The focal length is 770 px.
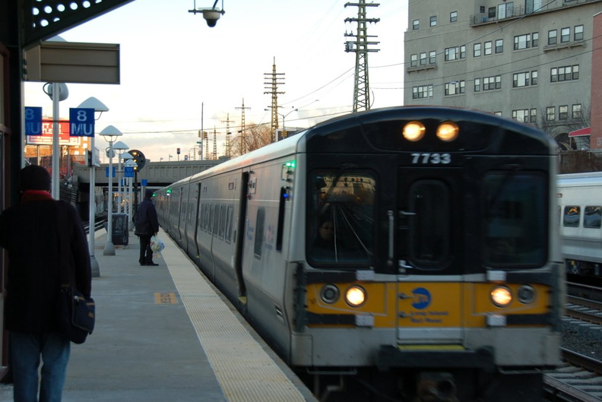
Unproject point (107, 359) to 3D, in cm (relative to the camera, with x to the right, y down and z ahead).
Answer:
(-190, 156, 755)

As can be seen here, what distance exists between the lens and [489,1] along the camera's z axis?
2488 inches

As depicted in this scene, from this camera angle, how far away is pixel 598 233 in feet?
61.3

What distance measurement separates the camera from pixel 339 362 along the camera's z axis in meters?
6.34

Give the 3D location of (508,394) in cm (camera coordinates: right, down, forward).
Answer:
(180, 168, 664)

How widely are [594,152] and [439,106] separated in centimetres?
3089

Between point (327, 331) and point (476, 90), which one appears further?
point (476, 90)

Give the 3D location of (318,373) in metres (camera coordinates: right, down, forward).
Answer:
(0.14, 1.44, 6.39)

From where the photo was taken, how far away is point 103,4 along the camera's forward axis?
21.8 ft

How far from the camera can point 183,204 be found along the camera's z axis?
80.7 feet

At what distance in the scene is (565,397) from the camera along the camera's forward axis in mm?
8070

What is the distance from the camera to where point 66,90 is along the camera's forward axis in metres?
13.9

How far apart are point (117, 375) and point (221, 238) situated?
644 centimetres

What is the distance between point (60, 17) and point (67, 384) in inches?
123

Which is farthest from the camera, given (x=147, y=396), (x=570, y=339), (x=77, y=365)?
(x=570, y=339)

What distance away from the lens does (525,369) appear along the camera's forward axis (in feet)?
21.6

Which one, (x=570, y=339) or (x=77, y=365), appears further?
(x=570, y=339)

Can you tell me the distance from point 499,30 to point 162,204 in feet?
106

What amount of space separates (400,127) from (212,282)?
1000cm

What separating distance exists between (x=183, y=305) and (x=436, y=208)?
18.9 ft

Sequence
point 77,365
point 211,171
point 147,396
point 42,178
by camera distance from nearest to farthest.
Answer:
point 42,178 < point 147,396 < point 77,365 < point 211,171

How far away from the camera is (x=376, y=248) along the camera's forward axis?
647 cm

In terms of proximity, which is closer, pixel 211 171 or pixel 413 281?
pixel 413 281
